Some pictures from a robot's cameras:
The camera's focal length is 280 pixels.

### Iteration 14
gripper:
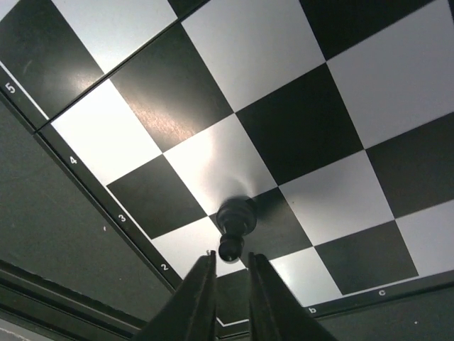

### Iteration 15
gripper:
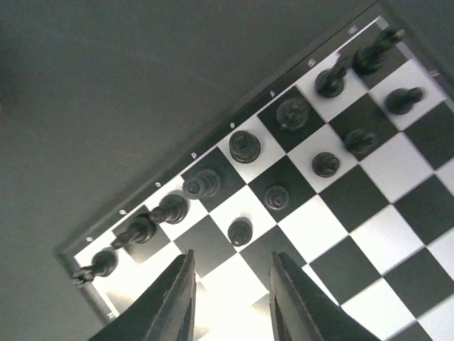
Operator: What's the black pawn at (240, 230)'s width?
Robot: Roughly 0.016 metres.
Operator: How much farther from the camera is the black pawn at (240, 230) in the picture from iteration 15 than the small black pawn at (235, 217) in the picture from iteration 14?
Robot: 0.069 metres.
